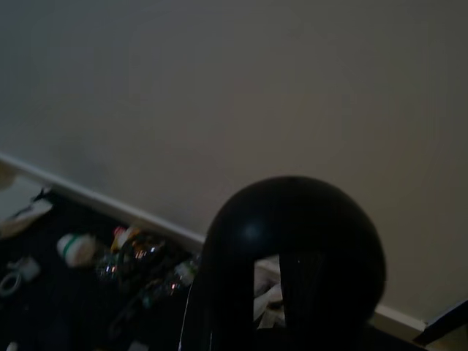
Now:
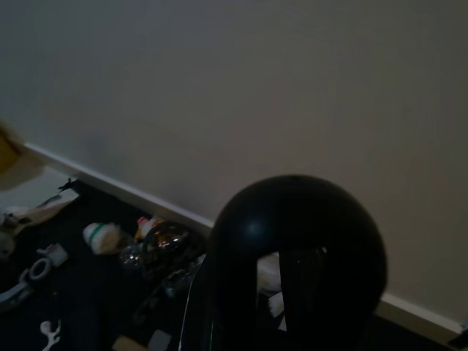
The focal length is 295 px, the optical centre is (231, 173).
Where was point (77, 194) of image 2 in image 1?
[50, 206]
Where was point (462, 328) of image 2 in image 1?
[425, 325]
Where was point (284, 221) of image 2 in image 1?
on the gripper
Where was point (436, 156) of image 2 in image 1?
[393, 166]
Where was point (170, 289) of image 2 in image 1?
[147, 300]
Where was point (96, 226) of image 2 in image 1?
[71, 237]
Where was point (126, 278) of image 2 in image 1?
[102, 290]
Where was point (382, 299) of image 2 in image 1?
hidden
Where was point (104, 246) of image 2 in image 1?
[79, 258]
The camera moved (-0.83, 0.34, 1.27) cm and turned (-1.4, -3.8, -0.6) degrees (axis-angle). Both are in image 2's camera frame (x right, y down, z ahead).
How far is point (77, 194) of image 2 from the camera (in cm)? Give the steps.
Match in image 1: (50, 206)
Lens distortion: small
Without the rotation = (50, 206) rotated by (1.4, 3.8, 0.6) degrees = (76, 196)
Parallax in y = 196 − 194 = 2 px, too small to triangulate
Estimated depth ≈ 75.5 cm
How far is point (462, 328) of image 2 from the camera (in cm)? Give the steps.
Match in image 1: (425, 325)
Lens distortion: small
Without the rotation = (425, 325) rotated by (1.4, 3.8, 0.6) degrees = (450, 325)
Parallax in x = 450 − 462 = -12 px
Pixels from centre = 450 − 231 = 219 px
Depth = (focal length × move right − pixels from centre × move ahead) / parallax = (295 × (-0.83) − 219 × 1.27) / (-12) = (-244.85 − 278.13) / (-12) = -522.98 / (-12) = 43.6 cm
